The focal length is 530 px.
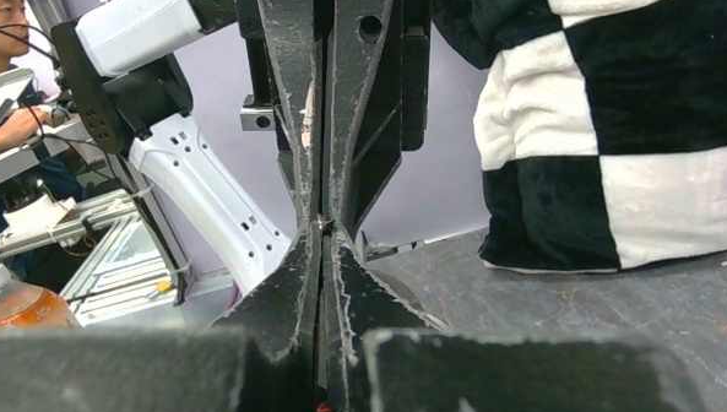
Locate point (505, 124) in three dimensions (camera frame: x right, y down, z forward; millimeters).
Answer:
(165, -96, 625)

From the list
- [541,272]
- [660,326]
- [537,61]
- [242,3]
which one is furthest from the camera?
[541,272]

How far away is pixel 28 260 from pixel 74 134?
2.933 ft

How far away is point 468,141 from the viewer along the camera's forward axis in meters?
0.779

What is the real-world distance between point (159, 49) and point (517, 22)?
14.21 inches

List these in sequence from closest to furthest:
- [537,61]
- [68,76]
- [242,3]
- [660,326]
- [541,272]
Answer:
1. [242,3]
2. [68,76]
3. [660,326]
4. [537,61]
5. [541,272]

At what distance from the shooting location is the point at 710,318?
51.9cm

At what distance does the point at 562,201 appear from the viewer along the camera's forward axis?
598mm

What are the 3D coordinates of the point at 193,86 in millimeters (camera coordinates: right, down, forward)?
(-244, -171, 733)

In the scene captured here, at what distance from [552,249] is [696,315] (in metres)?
0.149

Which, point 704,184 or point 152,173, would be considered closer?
point 152,173

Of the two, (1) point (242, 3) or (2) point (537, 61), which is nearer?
(1) point (242, 3)

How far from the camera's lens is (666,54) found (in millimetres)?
501

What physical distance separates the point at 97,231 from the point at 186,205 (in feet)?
2.906

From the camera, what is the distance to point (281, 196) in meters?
0.827

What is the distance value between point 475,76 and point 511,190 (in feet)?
0.608

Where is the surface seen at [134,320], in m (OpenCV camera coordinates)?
(-0.356, 0.177, 0.809)

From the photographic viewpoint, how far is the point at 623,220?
0.570 meters

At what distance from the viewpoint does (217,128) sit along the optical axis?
30.14 inches

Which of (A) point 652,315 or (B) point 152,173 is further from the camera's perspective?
(A) point 652,315

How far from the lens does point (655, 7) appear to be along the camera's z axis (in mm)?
491

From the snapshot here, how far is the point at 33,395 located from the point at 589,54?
57.6cm

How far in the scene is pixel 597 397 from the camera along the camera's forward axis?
0.106ft
